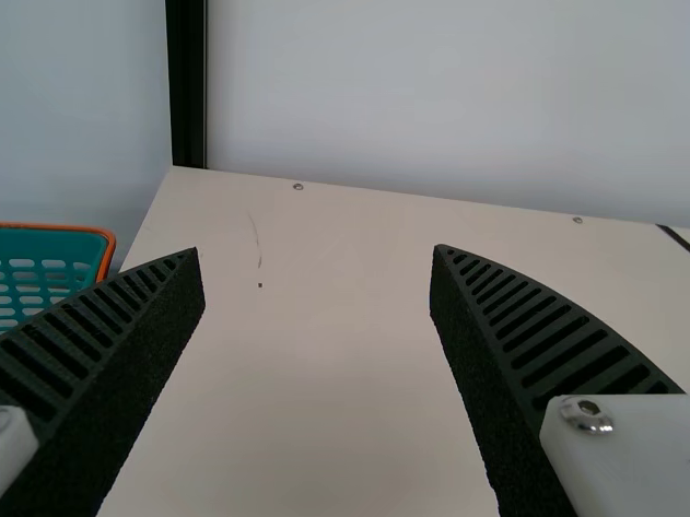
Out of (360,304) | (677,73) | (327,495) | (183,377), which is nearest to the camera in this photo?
(327,495)

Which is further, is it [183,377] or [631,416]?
[183,377]

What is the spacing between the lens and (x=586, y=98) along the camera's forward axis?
59.1cm

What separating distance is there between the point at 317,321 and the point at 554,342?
1.006ft

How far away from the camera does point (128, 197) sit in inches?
24.95

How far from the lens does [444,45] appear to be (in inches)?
20.86

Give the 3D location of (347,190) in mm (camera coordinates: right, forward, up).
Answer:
(3, 593, 94)

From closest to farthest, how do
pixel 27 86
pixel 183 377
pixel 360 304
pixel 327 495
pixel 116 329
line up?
1. pixel 116 329
2. pixel 327 495
3. pixel 183 377
4. pixel 360 304
5. pixel 27 86

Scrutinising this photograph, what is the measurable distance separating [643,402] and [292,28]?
53.6 centimetres

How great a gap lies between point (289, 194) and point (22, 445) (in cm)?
50.3

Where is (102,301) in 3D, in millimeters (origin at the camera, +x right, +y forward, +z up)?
(-59, 102, -10)

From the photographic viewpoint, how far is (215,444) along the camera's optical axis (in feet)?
0.923

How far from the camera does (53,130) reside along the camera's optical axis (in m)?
0.561

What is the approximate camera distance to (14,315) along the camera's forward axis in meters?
0.533

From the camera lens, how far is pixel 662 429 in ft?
0.210

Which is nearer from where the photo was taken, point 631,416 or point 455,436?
point 631,416

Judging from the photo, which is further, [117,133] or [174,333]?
[117,133]

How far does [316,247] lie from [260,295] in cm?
10.0

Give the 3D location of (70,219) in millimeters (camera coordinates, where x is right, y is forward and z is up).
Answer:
(-421, 647, 60)

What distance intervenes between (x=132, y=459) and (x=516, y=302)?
10.41 inches

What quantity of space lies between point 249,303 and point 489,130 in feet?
1.417

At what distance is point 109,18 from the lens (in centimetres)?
48.2

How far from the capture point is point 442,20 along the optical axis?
0.510 m
